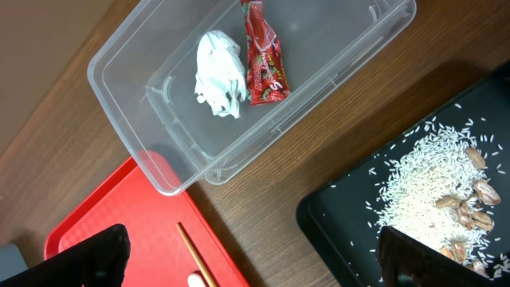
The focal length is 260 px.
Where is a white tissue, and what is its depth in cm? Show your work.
Pixel: (220, 72)
Endpoints: (221, 32), (221, 116)
Span in the image = 116 - 32 = 84 px
Real span ≈ 10.4 cm
Distance = focal length · real span / span in the image = 260 · 10.4 / 84 = 32.2 cm
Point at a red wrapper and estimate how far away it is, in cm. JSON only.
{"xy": [268, 86], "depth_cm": 31.1}
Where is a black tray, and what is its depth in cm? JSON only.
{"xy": [333, 214], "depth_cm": 30.5}
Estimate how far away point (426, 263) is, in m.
0.07
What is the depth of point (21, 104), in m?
0.45
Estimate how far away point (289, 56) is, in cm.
32.2
